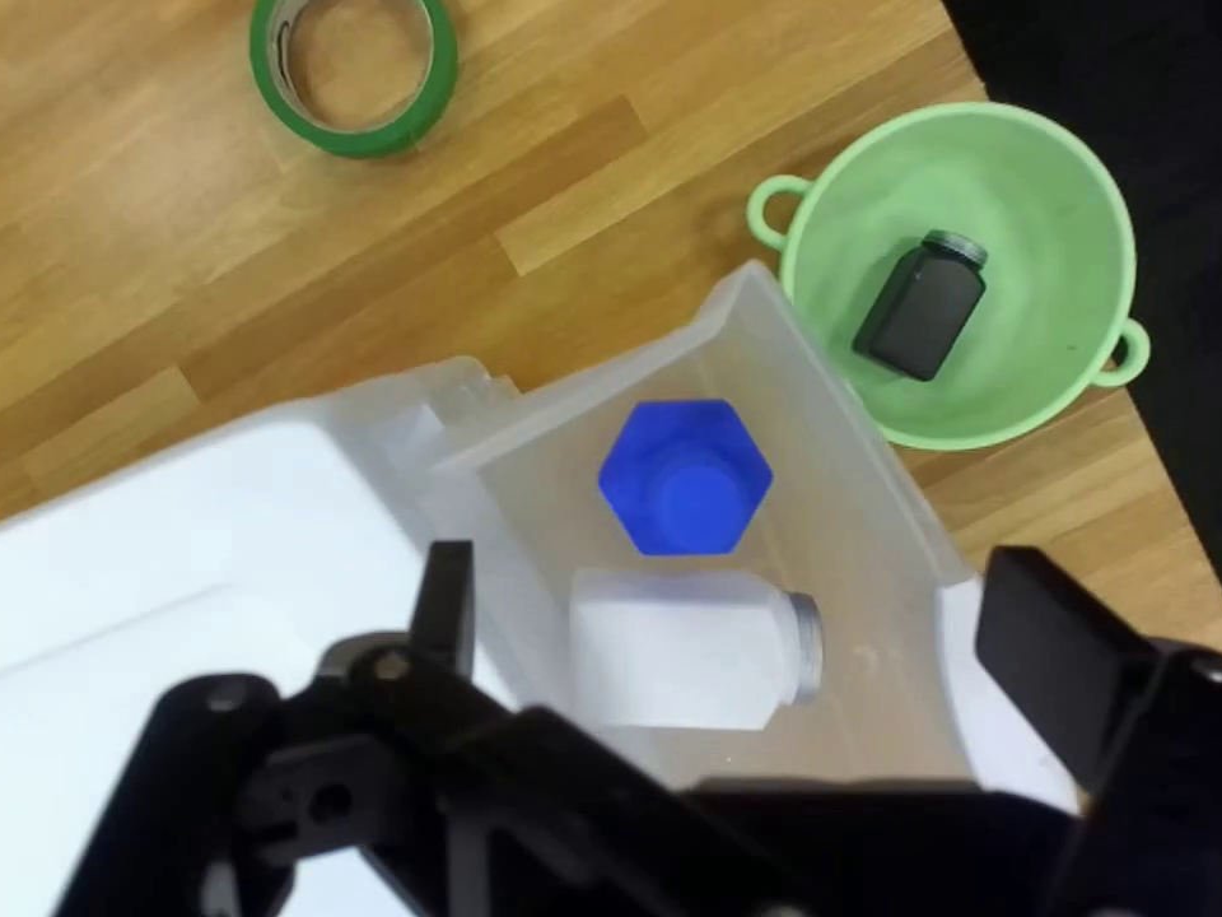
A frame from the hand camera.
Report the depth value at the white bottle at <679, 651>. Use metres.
roughly 0.244 metres
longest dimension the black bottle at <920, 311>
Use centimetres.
roughly 7.1 centimetres
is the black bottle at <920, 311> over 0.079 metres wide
no
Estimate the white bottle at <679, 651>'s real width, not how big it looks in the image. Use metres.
roughly 0.041 metres
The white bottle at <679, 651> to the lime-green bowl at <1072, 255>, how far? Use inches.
roughly 13.3 inches
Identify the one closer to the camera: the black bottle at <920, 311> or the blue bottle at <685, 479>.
the blue bottle
